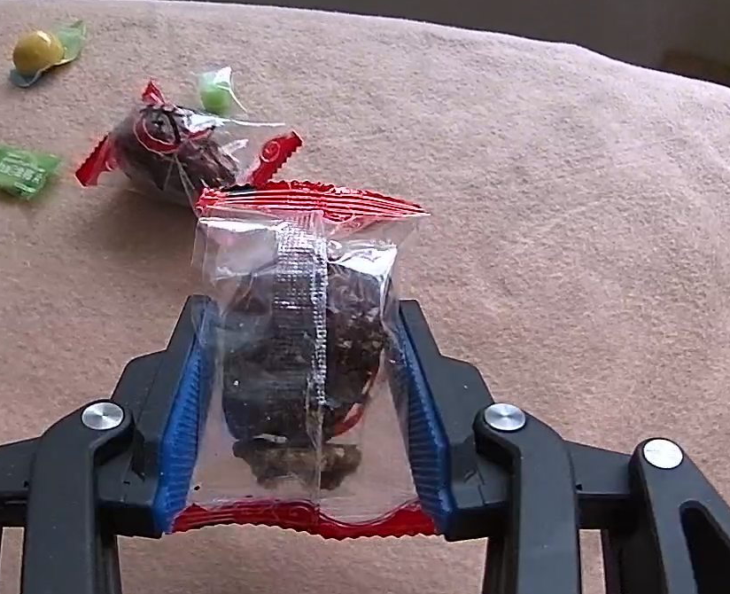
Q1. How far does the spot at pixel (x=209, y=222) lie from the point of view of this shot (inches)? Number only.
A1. 4.5

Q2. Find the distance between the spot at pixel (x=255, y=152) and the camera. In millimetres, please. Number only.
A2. 192

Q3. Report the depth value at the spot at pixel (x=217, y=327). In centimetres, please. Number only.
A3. 10.1

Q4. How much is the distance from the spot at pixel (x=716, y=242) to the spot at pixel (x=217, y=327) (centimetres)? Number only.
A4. 21.5

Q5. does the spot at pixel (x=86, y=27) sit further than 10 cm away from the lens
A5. Yes.

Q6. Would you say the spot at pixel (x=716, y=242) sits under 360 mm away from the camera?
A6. Yes.

